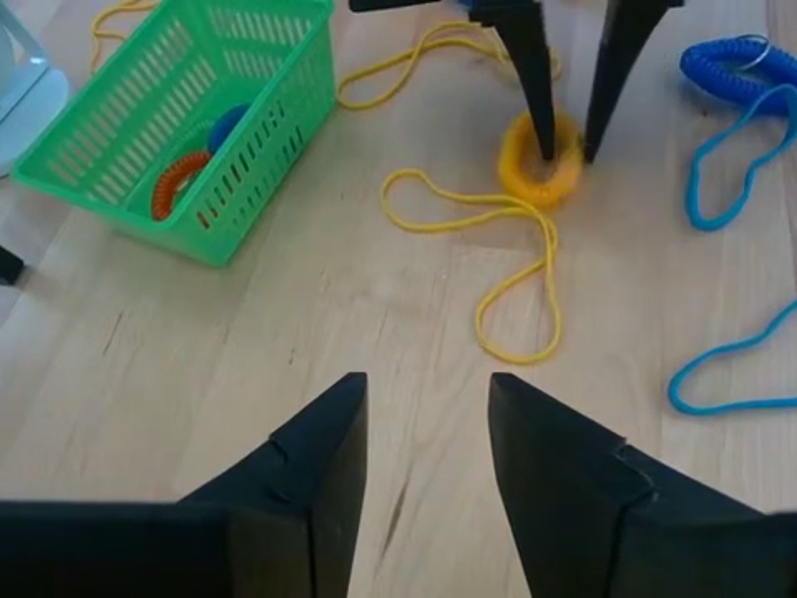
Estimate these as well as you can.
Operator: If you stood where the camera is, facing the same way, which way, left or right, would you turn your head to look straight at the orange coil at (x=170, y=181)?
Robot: left
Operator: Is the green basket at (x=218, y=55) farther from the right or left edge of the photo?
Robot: right
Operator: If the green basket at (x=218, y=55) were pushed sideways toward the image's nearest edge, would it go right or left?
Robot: left
